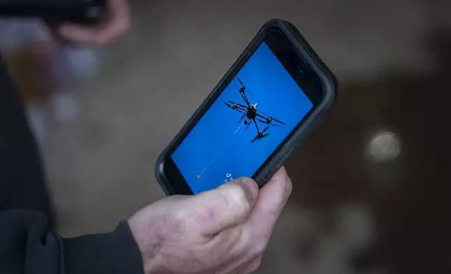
Grasp planning: width of the smartphone at [251, 114]? Tell me briefly.
Answer: 7.1 cm, roughly.
Give me the width of the black phone case, please. Tell me briefly.
Answer: 7.0 cm wide.
From end to end, how long is the smartphone at [251, 114]? Tell me briefly.
Answer: 14.4 cm or so.
The black phone case length? Tell me briefly.
Answer: About 13.9 cm.
